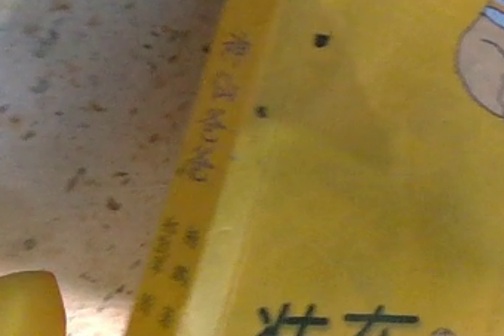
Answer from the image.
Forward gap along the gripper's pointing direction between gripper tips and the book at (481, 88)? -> 1.3in
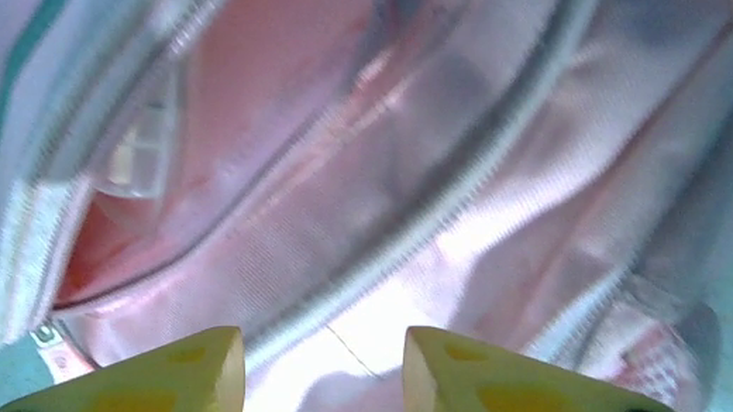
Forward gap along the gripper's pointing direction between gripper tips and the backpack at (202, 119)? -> 3.1in
